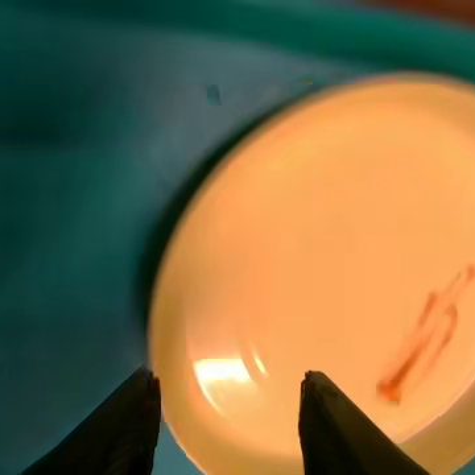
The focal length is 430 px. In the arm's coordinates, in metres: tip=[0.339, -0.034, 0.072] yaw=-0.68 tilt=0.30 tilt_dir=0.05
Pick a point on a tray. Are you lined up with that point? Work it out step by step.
Tray: at (27, 123)
Going straight down, the gripper lands at: (186, 279)
Offset right in the picture: about -0.052 m
Offset up in the picture: about 0.057 m
Picture right, in the arm's axes = (cos(yaw), sin(yaw)) = (cos(-0.68), sin(-0.68)) = (0.778, -0.629)
Picture up, in the arm's axes = (-sin(yaw), cos(yaw)) = (0.629, 0.778)
Move = offset right * picture right + offset up * picture up = -0.052 * (0.778, -0.629) + 0.057 * (0.629, 0.778) = (-0.005, 0.077) m
Goal = tip + move = (0.339, -0.034) + (-0.005, 0.077) = (0.334, 0.043) m
Length of the move = sqrt((-0.005)^2 + 0.077^2) = 0.077 m
Lined up (within 0.02 m)? 0.077 >= 0.02, so no
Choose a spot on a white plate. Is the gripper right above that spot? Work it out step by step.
White plate: at (388, 197)
Going straight down, the gripper lands at: (186, 279)
Offset right in the picture: about 0.084 m
Offset up in the picture: about 0.029 m
Picture right, in the arm's axes = (cos(yaw), sin(yaw)) = (cos(-0.68), sin(-0.68)) = (0.778, -0.629)
Picture up, in the arm's axes = (-sin(yaw), cos(yaw)) = (0.629, 0.778)
Move = offset right * picture right + offset up * picture up = 0.084 * (0.778, -0.629) + 0.029 * (0.629, 0.778) = (0.084, -0.030) m
Goal = tip + move = (0.339, -0.034) + (0.084, -0.030) = (0.423, -0.064) m
Length of the move = sqrt(0.084^2 + (-0.030)^2) = 0.089 m
Lined up (within 0.02 m)? 0.089 >= 0.02, so no
